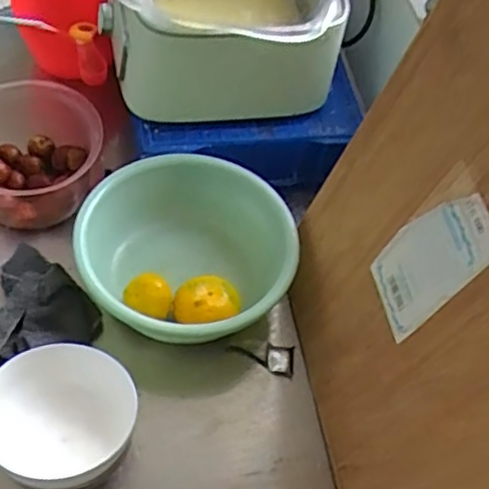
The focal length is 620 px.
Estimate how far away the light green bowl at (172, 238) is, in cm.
67.4
